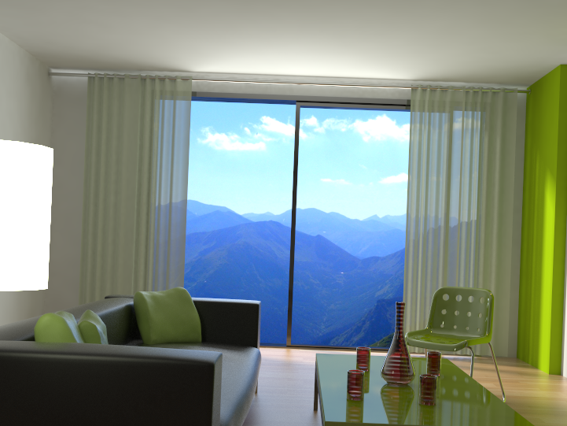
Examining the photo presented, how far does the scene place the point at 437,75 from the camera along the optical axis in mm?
6501

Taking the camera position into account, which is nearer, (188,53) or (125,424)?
(125,424)

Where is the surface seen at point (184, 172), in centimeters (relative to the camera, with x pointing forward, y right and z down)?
(677, -96, -39)

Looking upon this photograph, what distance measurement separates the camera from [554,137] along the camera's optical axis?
6018 mm

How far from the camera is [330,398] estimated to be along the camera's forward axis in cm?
297

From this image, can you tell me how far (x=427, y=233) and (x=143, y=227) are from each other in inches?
108

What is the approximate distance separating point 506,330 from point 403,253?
6216mm

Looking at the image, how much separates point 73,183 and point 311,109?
6943 mm

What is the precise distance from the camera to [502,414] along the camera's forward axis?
2.79 meters

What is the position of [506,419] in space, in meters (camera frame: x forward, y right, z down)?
(2.71, 0.88, 0.81)

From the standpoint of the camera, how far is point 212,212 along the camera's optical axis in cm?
1291

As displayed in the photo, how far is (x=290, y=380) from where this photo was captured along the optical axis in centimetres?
514

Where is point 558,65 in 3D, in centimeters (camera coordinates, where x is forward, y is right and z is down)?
(600, 236, -126)

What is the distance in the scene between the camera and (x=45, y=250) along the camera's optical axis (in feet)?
6.42

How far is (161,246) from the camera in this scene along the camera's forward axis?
673 cm

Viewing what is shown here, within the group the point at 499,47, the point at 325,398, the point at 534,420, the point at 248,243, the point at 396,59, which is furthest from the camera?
the point at 248,243

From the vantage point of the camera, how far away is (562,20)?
4.88 m

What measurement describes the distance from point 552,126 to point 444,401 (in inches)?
150

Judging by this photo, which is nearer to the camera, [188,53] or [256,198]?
[188,53]

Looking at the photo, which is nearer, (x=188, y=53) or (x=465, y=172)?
(x=188, y=53)

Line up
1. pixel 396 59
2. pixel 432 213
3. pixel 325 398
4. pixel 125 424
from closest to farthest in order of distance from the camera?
1. pixel 125 424
2. pixel 325 398
3. pixel 396 59
4. pixel 432 213

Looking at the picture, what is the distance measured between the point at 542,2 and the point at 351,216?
858cm

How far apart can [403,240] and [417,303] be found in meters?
6.23
